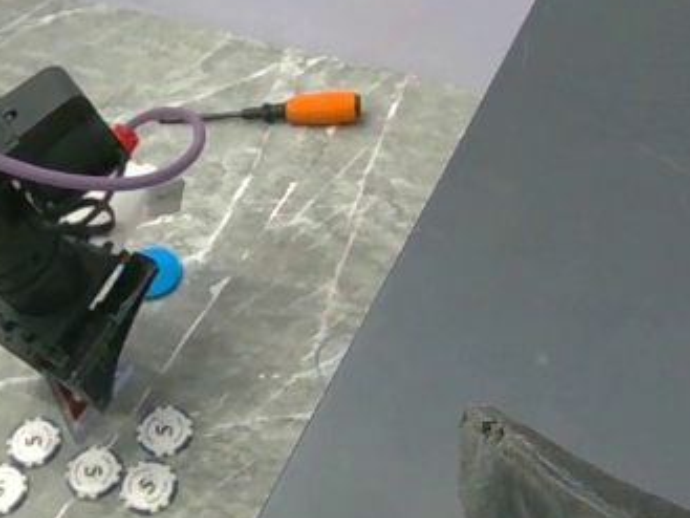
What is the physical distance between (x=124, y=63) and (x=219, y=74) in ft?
0.34

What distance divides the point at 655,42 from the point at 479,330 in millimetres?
154

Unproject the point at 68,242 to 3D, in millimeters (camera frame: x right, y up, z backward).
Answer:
(-173, 10, -552)

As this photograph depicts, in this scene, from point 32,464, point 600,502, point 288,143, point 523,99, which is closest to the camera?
point 600,502

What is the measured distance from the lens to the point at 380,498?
25.7 cm

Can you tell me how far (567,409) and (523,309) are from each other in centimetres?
3.8

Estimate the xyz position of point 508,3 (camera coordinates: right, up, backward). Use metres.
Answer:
(0.127, 0.203, -0.762)

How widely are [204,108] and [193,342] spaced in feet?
0.88

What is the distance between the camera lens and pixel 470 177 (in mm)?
335

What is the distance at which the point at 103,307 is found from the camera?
0.58m

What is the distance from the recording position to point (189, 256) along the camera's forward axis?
2.407 ft

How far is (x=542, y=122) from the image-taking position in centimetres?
35.0

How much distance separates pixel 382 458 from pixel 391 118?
23.13 inches

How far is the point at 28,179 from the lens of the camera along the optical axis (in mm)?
477

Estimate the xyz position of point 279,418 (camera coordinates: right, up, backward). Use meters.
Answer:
(-0.047, -0.112, -0.632)

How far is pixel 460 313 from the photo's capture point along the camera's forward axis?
296 mm

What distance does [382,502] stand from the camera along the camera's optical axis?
256 mm

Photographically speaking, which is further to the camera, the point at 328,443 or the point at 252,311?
the point at 252,311

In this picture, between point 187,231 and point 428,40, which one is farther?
point 428,40

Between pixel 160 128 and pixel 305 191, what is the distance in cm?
16.5

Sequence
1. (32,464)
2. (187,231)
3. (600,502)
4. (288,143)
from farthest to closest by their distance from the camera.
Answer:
(288,143) → (187,231) → (32,464) → (600,502)

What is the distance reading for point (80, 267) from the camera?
1.847 feet
